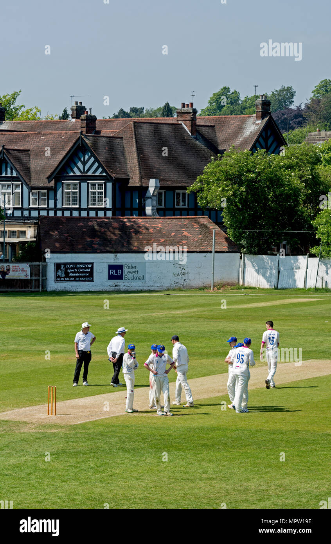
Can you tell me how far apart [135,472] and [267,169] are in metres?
46.7

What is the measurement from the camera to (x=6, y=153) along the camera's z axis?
6750 cm

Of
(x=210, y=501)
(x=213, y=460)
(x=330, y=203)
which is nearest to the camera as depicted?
(x=210, y=501)

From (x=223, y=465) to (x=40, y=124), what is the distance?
67.9m

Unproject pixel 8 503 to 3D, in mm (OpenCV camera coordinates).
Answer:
(-2390, 3521, 11289)

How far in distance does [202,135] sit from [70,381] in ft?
175

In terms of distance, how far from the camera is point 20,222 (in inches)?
2623

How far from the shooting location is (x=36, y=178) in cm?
6738

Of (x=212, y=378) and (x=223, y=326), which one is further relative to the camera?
(x=223, y=326)

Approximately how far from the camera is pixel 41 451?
1454cm

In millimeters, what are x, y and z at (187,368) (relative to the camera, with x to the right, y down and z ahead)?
(551, 2459, 18844)

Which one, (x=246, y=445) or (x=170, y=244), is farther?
(x=170, y=244)

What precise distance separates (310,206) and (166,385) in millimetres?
48616

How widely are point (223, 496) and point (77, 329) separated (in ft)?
74.0

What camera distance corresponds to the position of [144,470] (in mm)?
13266

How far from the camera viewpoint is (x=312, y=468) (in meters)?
13.2

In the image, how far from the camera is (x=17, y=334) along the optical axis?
106 feet

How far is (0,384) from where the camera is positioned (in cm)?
2138

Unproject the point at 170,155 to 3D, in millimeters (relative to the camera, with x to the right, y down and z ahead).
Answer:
(457, -10910, 69312)

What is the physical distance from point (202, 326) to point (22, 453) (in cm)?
2097

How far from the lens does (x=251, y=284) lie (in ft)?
186

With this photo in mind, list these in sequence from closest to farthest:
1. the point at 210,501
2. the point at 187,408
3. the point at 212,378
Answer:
the point at 210,501, the point at 187,408, the point at 212,378
